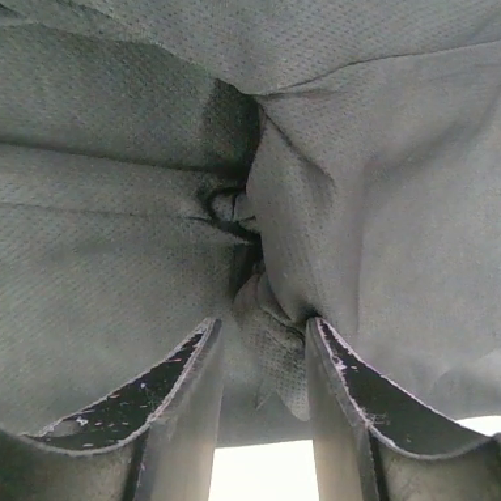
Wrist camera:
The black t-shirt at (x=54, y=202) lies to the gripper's left.
